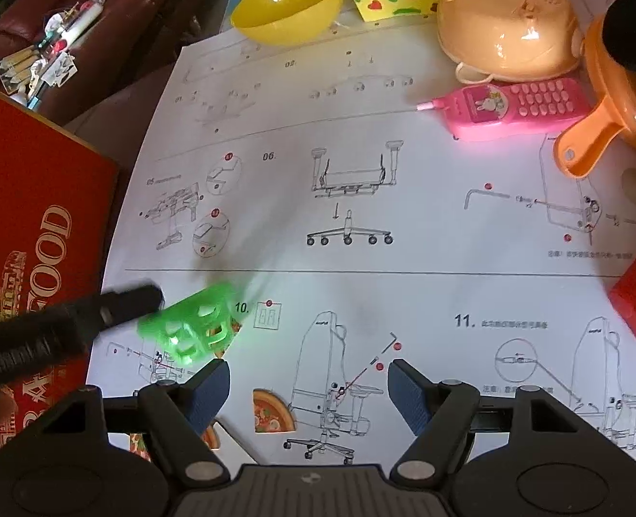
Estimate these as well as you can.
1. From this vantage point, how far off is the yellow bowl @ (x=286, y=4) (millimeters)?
~269 millimeters.
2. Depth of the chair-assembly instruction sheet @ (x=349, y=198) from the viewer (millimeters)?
~215 millimeters.
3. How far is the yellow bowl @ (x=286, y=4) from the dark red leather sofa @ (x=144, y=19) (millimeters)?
~1172 millimeters.
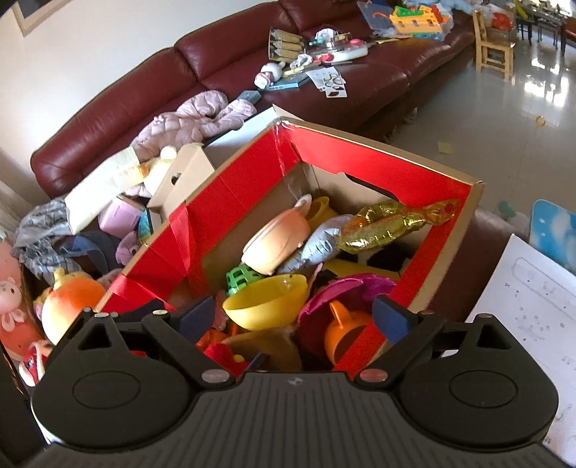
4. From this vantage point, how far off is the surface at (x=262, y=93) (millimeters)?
~1145 millimeters.
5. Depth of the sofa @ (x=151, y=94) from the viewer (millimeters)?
~988 millimeters.
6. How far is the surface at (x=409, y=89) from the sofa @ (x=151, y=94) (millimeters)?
~1278 millimeters.
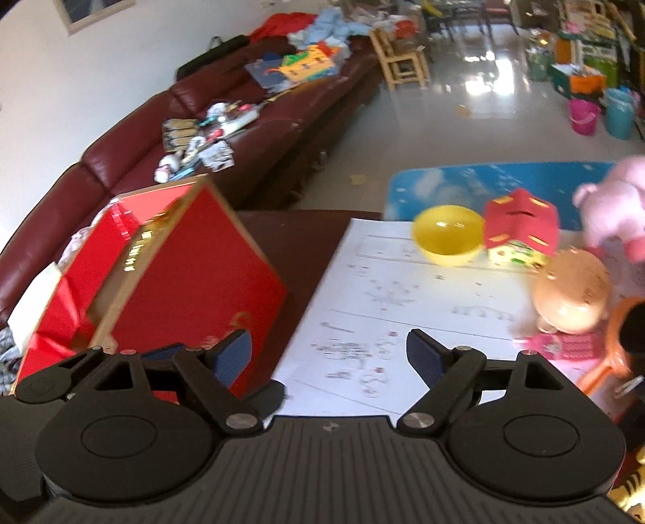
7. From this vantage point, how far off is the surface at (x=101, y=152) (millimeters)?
~1136 millimeters.
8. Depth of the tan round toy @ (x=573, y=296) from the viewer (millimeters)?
~240 millimeters.
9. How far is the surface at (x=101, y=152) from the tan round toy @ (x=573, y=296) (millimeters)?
~1799 millimeters.
